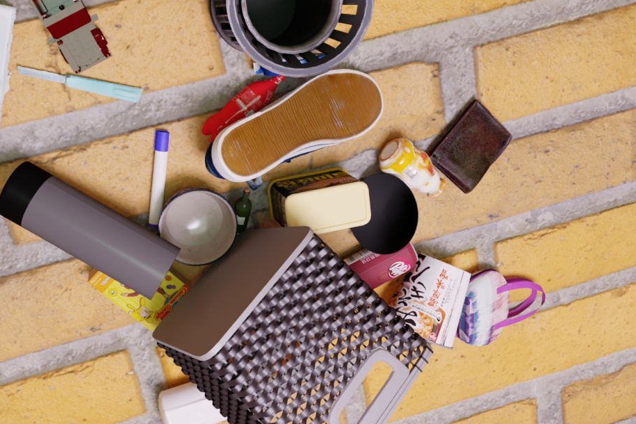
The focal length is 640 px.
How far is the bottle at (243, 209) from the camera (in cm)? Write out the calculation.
Endpoints: (247, 187), (237, 232)
Actual span ≈ 6.9 cm
Span in the image = √((247 − 237)² + (232 − 187)²) = 46 px
Distance = focal length × actual span / span in the image = 640 × 6.9 / 46 = 96.0 cm
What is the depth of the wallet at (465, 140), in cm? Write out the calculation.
Endpoints: (496, 118), (444, 174)
Actual span ≈ 12.1 cm
Span in the image = √((496 − 444)² + (174 − 118)²) = 76 px
Distance = focal length × actual span / span in the image = 640 × 12.1 / 76 = 101.9 cm
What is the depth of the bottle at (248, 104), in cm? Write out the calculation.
Endpoints: (202, 132), (284, 77)
Actual span ≈ 14.3 cm
Span in the image = √((284 − 202)² + (132 − 77)²) = 99 px
Distance = focal length × actual span / span in the image = 640 × 14.3 / 99 = 92.4 cm
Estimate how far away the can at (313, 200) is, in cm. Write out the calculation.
Endpoints: (270, 211), (369, 192)
Actual span ≈ 14.9 cm
Span in the image = √((369 − 270)² + (211 − 192)²) = 101 px
Distance = focal length × actual span / span in the image = 640 × 14.9 / 101 = 94.4 cm
